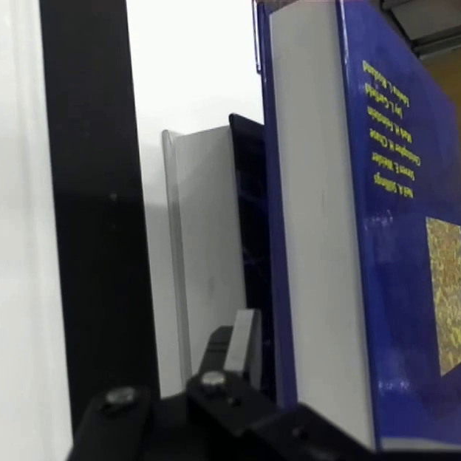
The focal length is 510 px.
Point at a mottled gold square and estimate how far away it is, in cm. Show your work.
Pixel: (443, 233)
Edge pixels: (443, 221), (457, 365)
Span in the image = √((457 − 443)² + (365 − 221)²) = 145 px
Real span ≈ 7.4 cm
Depth = focal length × real span ÷ span in the image = 510 × 7.4 ÷ 145 = 26.0 cm
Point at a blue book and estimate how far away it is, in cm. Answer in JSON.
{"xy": [378, 363], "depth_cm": 16.9}
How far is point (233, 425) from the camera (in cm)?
10.0
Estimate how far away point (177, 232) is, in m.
0.271
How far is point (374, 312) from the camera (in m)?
0.171
